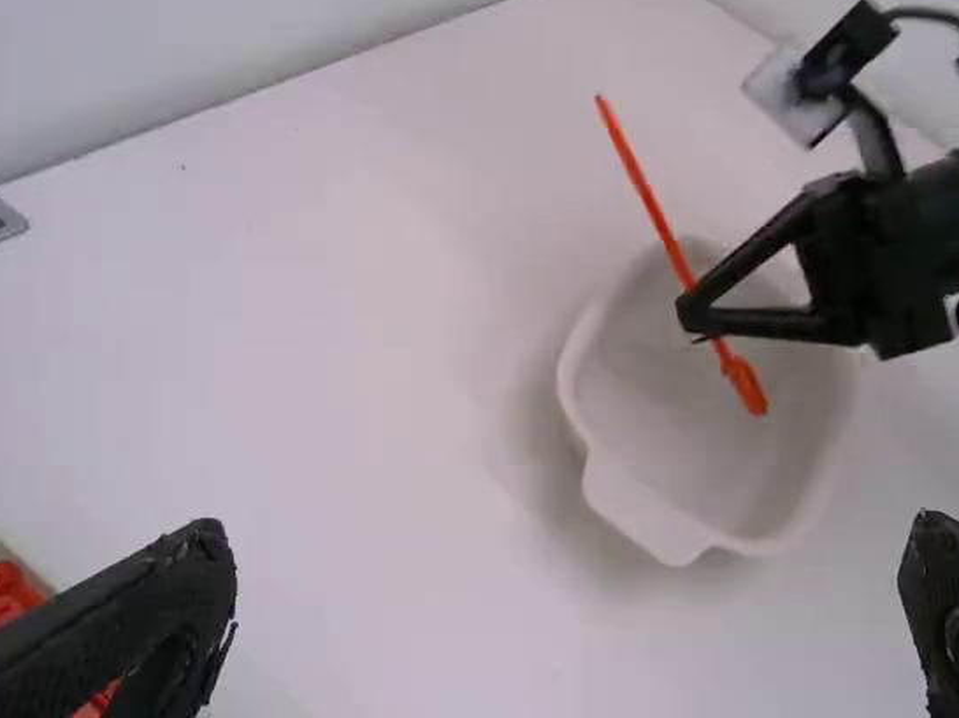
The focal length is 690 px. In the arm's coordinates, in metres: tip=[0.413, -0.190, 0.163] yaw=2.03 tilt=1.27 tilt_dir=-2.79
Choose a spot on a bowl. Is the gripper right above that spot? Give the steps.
Bowl: pixel (594, 483)
Where the gripper would land: below the picture
Error right in the picture ≈ 0.061 m
Error up in the picture ≈ 0.108 m
Picture right, in the arm's axes = (cos(yaw), sin(yaw)) = (cos(2.03), sin(2.03)) = (-0.443, 0.896)
Picture up, in the arm's axes = (-sin(yaw), cos(yaw)) = (-0.896, -0.443)
Move = error right × picture right + error up × picture up = 0.061 × (-0.443, 0.896) + 0.108 × (-0.896, -0.443) = (-0.124, 0.007) m
Goal = tip + move = (0.413, -0.190) + (-0.124, 0.007) = (0.289, -0.183) m
Length of the move = √((-0.124)² + 0.007²) = 0.124 m
Lined up (within 0.02 m)? 0.124 ≥ 0.02, so no
